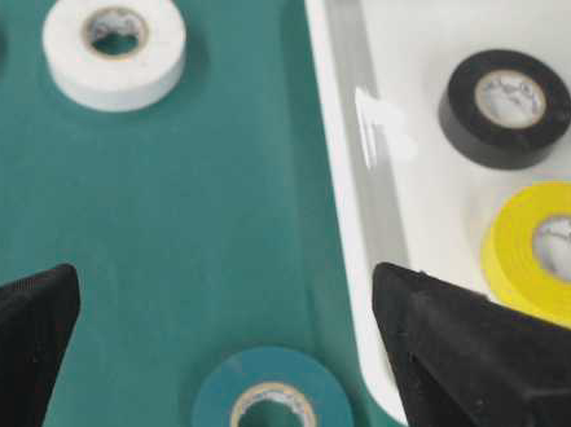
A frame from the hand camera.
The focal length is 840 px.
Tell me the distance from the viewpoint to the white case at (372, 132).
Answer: Somewhere near 456 mm.
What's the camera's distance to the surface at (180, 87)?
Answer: Its depth is about 458 mm.
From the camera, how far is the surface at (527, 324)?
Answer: Somewhere near 114 mm.
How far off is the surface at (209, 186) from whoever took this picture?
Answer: About 431 mm.
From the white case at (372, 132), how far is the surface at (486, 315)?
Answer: Around 343 mm.
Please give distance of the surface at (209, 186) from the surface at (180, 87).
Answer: Roughly 64 mm.
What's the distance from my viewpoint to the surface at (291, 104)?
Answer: Close to 460 mm.
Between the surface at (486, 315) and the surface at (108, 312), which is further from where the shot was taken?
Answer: The surface at (108, 312) is deeper.
